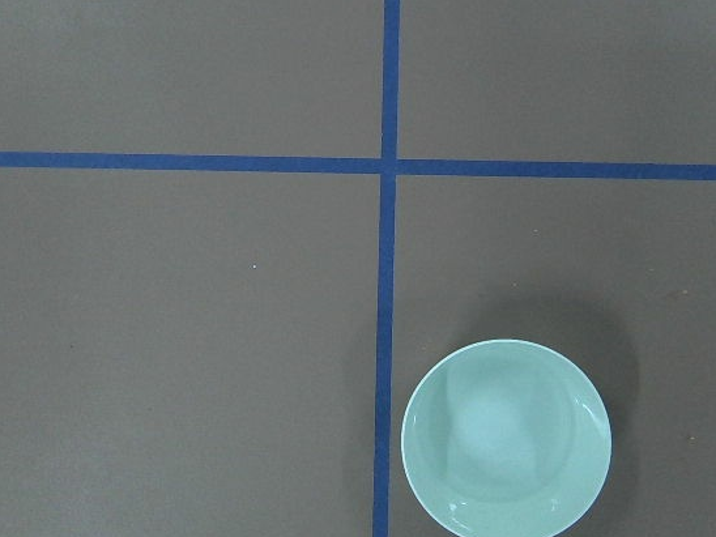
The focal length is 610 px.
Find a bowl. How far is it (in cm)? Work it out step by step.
Location: (506, 440)
Endpoints: (401, 443), (610, 443)
Span in pixels = 610 - 401 = 209 px
Physical span ~ 12.4 cm
Depth = focal length * physical span / span in pixels = 610 * 12.4 / 209 = 36.2 cm
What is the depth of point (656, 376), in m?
0.386
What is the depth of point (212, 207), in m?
0.392
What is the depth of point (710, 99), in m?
0.382
